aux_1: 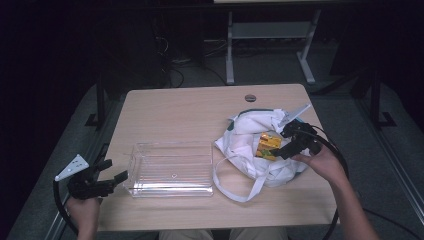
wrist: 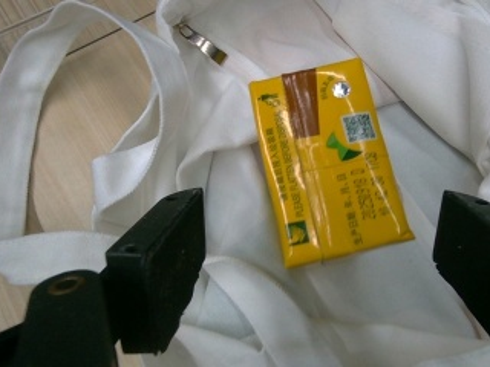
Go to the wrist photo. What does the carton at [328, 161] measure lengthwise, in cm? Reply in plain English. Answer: Roughly 6.1 cm.
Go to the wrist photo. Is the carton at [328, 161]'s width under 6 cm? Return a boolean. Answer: true
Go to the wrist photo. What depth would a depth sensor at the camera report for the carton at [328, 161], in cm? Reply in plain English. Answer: It's 10.4 cm away.
